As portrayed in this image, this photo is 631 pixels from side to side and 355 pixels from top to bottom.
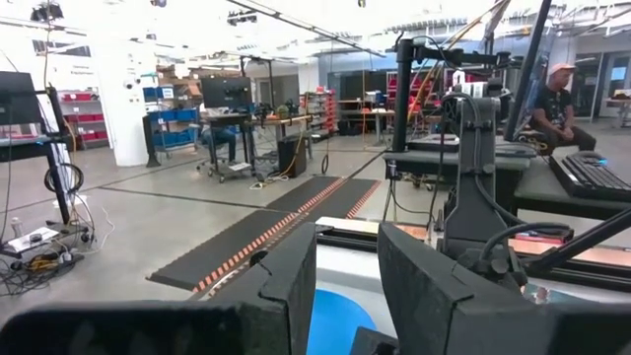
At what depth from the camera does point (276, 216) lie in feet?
10.352

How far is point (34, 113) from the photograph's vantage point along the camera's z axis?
2.511 meters

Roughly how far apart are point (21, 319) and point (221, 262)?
2.498m

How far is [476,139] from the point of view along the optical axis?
378 mm

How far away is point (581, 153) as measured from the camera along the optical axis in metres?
1.216

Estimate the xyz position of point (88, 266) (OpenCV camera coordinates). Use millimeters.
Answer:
(-1762, 661, 2420)

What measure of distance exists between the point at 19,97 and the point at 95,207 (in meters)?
1.652

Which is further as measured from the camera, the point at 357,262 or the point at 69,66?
the point at 69,66

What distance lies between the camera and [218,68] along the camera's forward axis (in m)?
5.658

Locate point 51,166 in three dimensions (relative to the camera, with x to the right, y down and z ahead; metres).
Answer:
(-2.249, -0.120, 2.664)

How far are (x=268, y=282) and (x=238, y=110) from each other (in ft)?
14.704

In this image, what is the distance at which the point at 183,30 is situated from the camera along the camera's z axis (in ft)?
17.670

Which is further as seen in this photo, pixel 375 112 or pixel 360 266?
pixel 375 112

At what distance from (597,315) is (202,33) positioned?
247.73 inches

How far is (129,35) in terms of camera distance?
5158 millimetres

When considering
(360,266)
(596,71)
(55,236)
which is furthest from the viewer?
(596,71)

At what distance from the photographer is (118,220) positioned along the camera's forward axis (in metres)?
3.283

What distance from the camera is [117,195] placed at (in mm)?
4087

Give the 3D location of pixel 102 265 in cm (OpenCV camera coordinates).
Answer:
(-165.9, 65.4, 242.5)

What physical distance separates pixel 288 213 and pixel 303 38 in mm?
3578

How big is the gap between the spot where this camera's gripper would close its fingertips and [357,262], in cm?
63.2

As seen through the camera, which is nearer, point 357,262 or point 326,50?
point 357,262

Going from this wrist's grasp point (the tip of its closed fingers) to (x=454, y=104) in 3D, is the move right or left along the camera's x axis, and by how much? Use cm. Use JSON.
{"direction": "right", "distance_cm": 18.1}

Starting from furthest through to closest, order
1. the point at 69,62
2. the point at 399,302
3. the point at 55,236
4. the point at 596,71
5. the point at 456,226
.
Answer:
the point at 69,62 > the point at 596,71 > the point at 55,236 > the point at 456,226 > the point at 399,302

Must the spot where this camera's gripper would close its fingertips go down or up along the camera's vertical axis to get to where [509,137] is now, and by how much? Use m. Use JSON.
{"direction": "up", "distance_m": 0.140}

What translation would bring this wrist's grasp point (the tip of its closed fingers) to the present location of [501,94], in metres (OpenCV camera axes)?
(0.247, -0.140, 0.335)

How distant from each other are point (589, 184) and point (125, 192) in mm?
4706
